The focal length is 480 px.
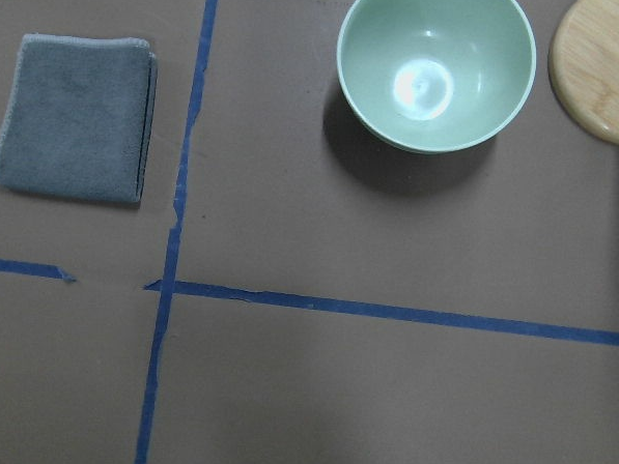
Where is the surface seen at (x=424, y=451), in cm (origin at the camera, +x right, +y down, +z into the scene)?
(8.6, 16.4, 36.0)

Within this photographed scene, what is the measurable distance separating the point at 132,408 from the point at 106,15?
320 millimetres

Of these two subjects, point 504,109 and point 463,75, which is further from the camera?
point 463,75

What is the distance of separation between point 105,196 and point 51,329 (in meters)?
0.114

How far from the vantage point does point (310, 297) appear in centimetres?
37.2

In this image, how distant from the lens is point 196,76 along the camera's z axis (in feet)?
1.280

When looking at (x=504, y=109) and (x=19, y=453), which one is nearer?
(x=504, y=109)

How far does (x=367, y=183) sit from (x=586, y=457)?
26.2cm

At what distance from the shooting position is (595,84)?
14.62 inches

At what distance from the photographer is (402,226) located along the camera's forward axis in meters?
0.375

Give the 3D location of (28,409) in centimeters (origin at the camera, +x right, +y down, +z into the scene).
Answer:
(-21.9, 13.9, 37.0)

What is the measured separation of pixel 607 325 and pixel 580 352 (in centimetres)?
2.9

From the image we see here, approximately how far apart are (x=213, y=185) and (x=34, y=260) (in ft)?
0.506

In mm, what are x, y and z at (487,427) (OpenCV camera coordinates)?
(134, 147, 360)

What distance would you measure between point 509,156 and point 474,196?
1.66 inches

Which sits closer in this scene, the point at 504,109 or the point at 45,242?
the point at 504,109

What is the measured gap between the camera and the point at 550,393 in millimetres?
361

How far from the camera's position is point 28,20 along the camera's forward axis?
1.307ft

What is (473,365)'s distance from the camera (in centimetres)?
36.4

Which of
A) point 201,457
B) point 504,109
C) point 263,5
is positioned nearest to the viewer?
point 504,109

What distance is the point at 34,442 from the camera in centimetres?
36.8

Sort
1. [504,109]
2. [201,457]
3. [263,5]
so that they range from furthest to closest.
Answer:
[263,5] > [201,457] > [504,109]

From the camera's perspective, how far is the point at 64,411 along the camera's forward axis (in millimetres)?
369
